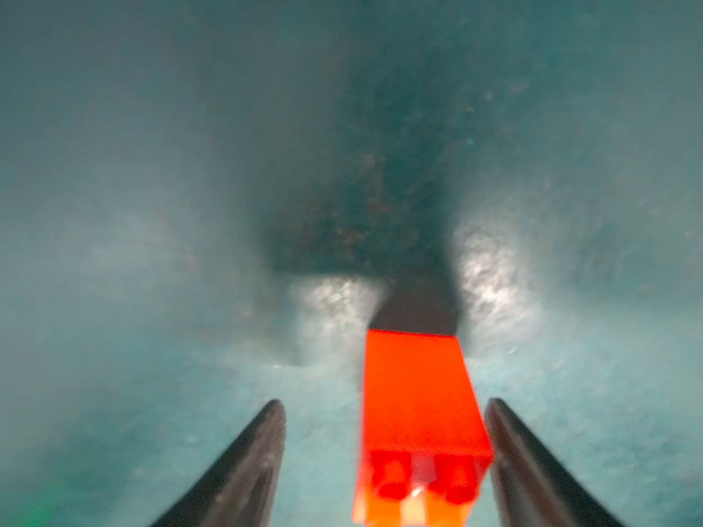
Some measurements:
How far would my fingertips travel in a straight line to get to the orange block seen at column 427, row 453?

0.031 m

